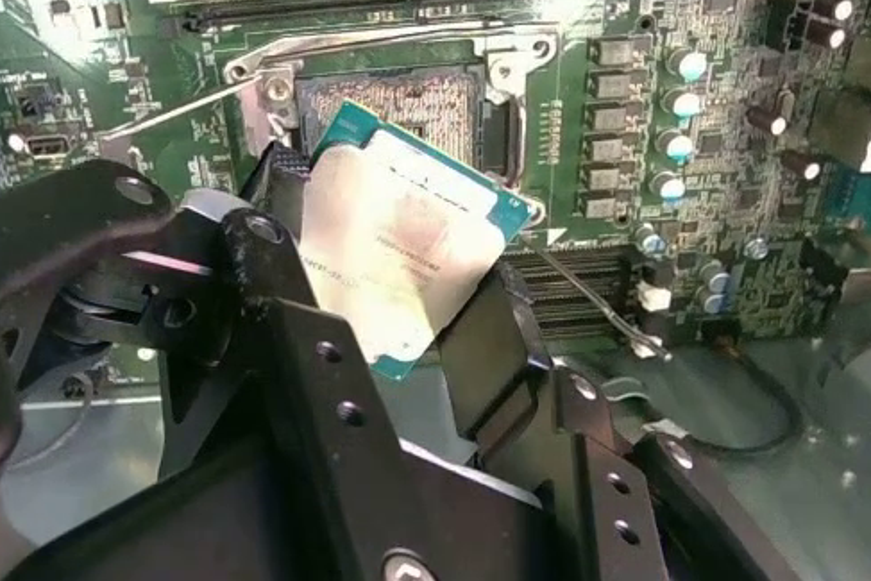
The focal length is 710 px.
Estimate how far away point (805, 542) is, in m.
0.198
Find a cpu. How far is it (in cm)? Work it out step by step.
Pixel: (390, 251)
Edge pixels: (303, 198), (471, 293)
Size in the image = sqrt((471 - 303)^2 + (293 - 198)^2) = 193 px
Actual size ≈ 4.2 cm
Depth = focal length * actual size / size in the image = 710 * 4.2 / 193 = 15.5 cm
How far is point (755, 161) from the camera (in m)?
0.239
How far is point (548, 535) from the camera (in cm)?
9.1
